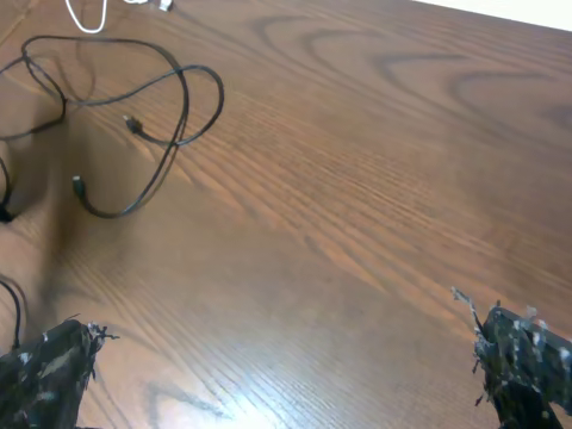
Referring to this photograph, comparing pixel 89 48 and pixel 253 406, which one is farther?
pixel 89 48

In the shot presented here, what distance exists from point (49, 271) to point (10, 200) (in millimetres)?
158

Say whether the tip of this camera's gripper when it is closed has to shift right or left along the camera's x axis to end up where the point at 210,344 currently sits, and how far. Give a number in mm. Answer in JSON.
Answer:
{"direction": "left", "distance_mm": 77}

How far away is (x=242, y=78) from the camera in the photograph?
53.1cm

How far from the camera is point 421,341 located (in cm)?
35.6

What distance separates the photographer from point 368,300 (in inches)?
15.02

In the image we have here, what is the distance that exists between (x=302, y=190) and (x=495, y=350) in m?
0.36

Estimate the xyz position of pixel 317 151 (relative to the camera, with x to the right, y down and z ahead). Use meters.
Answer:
(0.037, -0.074, 0.457)

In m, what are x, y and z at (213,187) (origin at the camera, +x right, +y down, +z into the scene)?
(-0.090, -0.033, 0.478)

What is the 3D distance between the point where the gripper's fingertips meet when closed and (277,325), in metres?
0.31

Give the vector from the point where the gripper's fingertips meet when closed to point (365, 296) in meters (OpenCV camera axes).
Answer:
(0.081, 0.046, 0.289)

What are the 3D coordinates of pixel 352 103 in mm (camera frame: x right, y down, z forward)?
(80, -135, 468)

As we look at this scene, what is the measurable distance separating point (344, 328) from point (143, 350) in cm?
22.5

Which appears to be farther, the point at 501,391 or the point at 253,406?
the point at 253,406

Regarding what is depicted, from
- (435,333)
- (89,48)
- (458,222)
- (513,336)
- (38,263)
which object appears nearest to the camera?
(513,336)

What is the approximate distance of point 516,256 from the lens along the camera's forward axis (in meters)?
0.36

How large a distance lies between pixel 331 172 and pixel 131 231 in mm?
263

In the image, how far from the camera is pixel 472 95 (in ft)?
1.41

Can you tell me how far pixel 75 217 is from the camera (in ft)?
1.72

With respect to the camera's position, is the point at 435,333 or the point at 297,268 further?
the point at 297,268

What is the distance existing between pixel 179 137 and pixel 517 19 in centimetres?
43.5

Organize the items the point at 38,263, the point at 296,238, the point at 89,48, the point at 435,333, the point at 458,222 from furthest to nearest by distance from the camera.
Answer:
the point at 89,48 → the point at 38,263 → the point at 296,238 → the point at 458,222 → the point at 435,333

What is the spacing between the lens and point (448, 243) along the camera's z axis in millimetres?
380

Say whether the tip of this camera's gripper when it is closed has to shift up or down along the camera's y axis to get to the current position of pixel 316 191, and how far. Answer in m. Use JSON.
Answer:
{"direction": "up", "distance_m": 0.061}

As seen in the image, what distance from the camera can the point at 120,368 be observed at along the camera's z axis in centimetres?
42.6

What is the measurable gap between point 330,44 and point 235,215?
259 mm

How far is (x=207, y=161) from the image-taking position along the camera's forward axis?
49.5 centimetres
